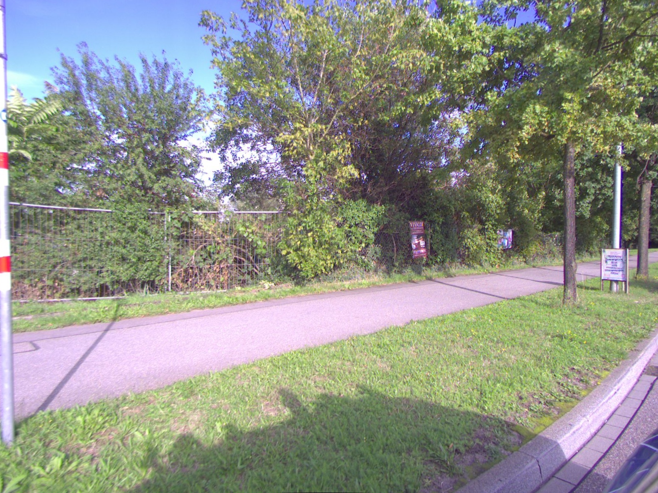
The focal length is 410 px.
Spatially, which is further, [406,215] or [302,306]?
[406,215]

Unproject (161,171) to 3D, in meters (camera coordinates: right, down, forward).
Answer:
(-4.17, -1.79, 10.09)

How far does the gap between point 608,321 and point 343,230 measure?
6324 millimetres

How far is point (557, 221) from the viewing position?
2953 cm

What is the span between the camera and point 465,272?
15.0 metres

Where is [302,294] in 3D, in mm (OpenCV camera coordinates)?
(-588, 1029, 9082)

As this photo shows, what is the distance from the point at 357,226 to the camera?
37.1 ft

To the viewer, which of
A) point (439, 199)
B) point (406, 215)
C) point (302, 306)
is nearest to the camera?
point (302, 306)

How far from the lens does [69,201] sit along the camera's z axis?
26.4 feet

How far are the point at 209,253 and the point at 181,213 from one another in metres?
1.16

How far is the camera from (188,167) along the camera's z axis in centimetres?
922

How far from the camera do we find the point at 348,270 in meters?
11.0

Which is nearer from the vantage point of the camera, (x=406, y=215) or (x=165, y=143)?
(x=165, y=143)

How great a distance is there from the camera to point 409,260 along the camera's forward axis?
1328 cm

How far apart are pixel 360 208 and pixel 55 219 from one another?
285 inches

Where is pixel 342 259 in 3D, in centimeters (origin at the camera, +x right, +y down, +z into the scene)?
(33, 29, 994)

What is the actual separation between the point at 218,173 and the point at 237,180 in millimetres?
870

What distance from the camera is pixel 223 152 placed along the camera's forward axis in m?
11.7

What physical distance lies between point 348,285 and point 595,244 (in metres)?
27.3

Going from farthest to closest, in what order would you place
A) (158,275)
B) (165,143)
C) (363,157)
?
(363,157) > (158,275) > (165,143)

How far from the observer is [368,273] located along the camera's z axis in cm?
1157

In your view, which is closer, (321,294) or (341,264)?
(321,294)

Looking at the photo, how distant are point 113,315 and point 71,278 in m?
2.54
